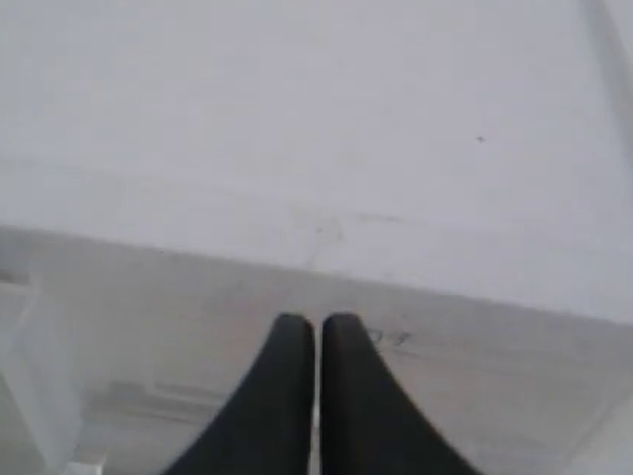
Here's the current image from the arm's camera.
What's the depth of the spot at (401, 418) in this frame?
(1) 47 mm (2) 87 mm
Answer: (2) 87 mm
From where this photo was taken, how far away is the spot at (525, 99)?
(1) 772 mm (2) 198 mm (3) 391 mm
Answer: (2) 198 mm
How far into the scene is the spot at (509, 87), counting from the camera?
(1) 380 mm (2) 57 mm (3) 107 mm (4) 202 mm
Answer: (4) 202 mm
From where this photo was taken, how far away is the spot at (429, 197)?
(1) 172 mm (2) 345 mm
Answer: (1) 172 mm
Looking at this photo, what's the depth of the spot at (503, 104)?
(1) 354 mm (2) 197 mm
Answer: (2) 197 mm
In this picture, how far from the camera is the spot at (608, 189)?
(1) 296 mm (2) 176 mm
Answer: (2) 176 mm
